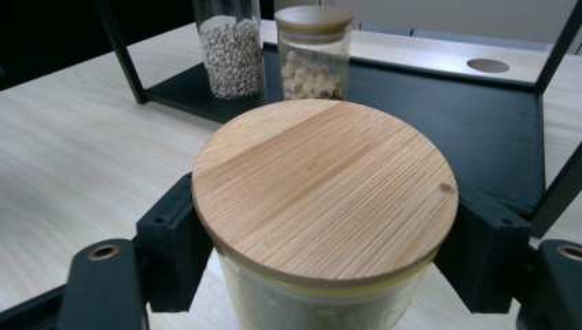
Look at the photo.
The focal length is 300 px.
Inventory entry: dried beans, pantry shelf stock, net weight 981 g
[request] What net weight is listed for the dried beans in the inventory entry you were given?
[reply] The listed net weight is 981 g.
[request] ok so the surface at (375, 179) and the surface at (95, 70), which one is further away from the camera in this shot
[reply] the surface at (95, 70)
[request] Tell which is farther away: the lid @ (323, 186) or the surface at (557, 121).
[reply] the surface at (557, 121)
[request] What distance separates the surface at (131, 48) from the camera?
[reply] 57.3cm
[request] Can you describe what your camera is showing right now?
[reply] A clear jar with a round wooden lid sits between two black gripper fingers, with two more clear containers on a black shelf behind it and a pale wood-look surface around.
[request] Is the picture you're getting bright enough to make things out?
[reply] Yes, the scene is lit well enough to see the objects clearly, though the top left corner is very dark.
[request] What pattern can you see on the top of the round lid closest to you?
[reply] Straight wood grain lines
